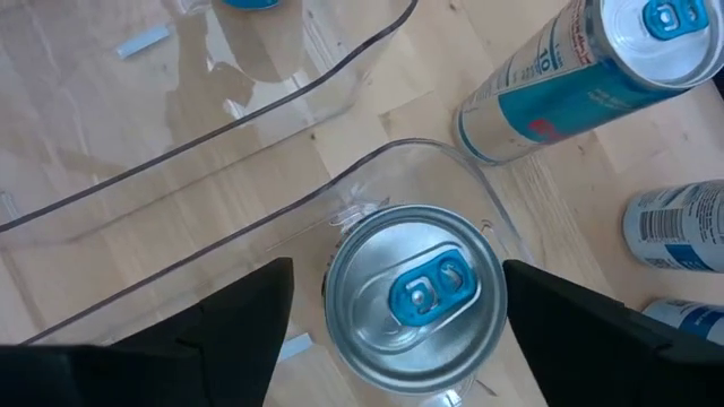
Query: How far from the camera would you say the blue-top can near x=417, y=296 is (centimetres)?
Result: Approx. 9.6 cm.
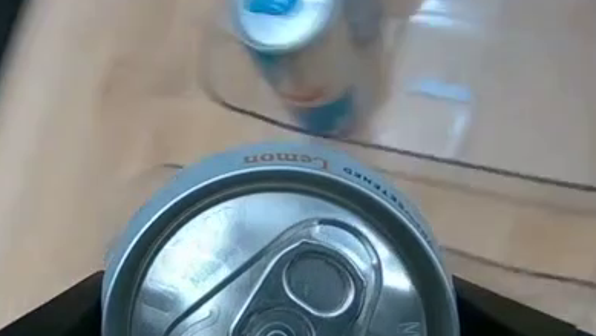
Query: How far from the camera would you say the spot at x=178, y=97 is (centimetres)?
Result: Approx. 40.3 cm.
